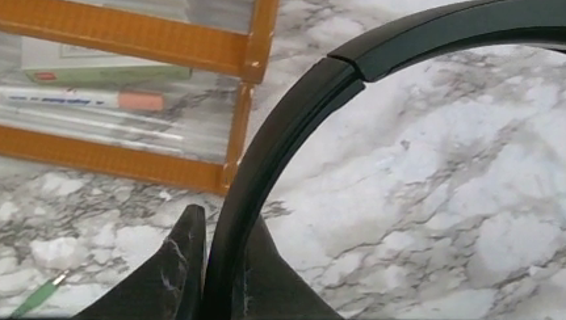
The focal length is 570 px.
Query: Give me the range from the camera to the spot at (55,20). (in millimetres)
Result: I'd say 262 millimetres.
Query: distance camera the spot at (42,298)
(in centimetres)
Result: Depth: 38.4 centimetres.
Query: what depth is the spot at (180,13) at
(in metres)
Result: Looks like 0.385 metres.
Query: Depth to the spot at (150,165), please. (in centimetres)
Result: Estimated at 39.0 centimetres.
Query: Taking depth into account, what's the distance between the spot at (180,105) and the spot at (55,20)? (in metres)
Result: Best guess: 0.163 metres.
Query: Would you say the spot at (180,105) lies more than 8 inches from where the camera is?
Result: yes
